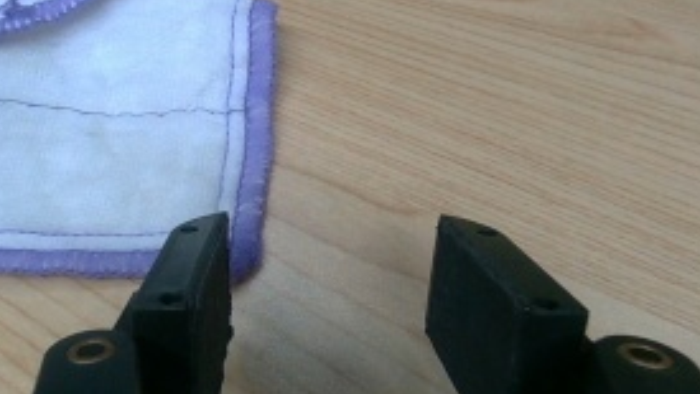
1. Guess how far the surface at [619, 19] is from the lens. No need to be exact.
18 centimeters
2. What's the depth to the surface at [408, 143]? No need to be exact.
15 centimeters
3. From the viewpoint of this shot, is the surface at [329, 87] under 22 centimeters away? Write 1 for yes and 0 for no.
1
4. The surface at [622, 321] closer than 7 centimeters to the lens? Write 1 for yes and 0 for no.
0
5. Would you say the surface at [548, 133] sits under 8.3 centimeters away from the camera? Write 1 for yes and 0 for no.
0
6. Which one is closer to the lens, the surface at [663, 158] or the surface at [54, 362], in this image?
the surface at [54, 362]
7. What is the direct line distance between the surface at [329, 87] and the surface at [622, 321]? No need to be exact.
9 centimeters
